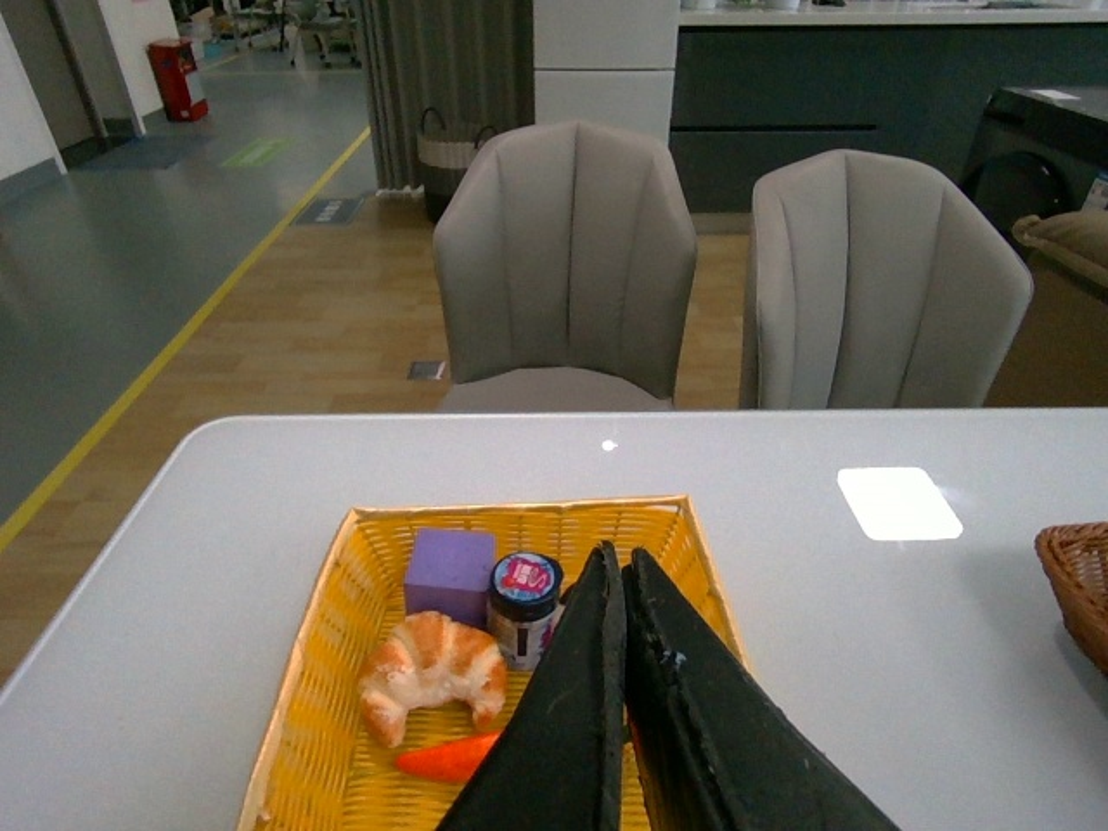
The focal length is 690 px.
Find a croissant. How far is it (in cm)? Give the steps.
Position in the image: (437, 658)
Endpoints: (358, 689), (502, 659)
Apparent size = √((502 - 358)² + (689 - 659)²) = 147 px
Actual size ≈ 9.2 cm
Distance = focal length · actual size / apparent size = 690 · 9.2 / 147 = 43.2 cm
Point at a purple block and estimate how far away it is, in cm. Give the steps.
Position in the image: (452, 561)
Endpoints: (443, 612), (455, 529)
Apparent size = √((455 - 443)² + (612 - 529)²) = 84 px
Actual size ≈ 6.2 cm
Distance = focal length · actual size / apparent size = 690 · 6.2 / 84 = 50.9 cm
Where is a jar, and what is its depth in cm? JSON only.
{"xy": [525, 580], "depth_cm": 44.8}
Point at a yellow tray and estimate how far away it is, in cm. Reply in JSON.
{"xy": [324, 774], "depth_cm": 40.1}
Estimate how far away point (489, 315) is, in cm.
125.2
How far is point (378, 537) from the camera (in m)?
0.54
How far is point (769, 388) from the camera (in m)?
1.07
